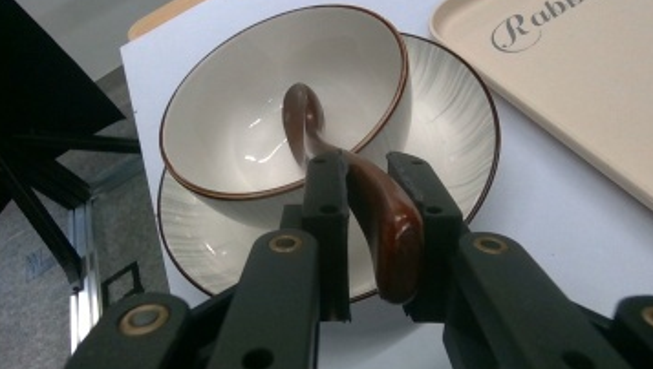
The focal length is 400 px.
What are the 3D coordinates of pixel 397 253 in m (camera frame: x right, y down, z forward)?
(0.015, 0.014, 0.082)

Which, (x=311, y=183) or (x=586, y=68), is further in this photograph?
(x=586, y=68)

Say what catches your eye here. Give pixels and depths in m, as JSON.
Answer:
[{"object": "saucer", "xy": [463, 114], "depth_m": 0.204}, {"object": "brown spoon", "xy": [381, 216], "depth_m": 0.086}, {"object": "bowl", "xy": [225, 132], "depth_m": 0.214}]

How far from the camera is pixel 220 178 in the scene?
0.663 ft

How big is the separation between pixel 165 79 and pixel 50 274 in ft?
3.752

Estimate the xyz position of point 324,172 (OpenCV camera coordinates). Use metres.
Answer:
(0.000, -0.003, 0.102)

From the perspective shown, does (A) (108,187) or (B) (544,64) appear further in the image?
(A) (108,187)

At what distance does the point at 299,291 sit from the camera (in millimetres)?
64

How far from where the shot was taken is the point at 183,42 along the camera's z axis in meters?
0.381

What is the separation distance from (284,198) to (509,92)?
148 millimetres

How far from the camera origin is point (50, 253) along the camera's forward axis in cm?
125.1

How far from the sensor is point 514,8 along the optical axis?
0.265 metres

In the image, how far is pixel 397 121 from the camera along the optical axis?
0.488 feet

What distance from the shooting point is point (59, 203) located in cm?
131.5

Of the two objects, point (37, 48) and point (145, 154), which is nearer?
point (145, 154)

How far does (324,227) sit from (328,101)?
146 mm

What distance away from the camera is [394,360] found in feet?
0.534

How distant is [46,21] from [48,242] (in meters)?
0.874
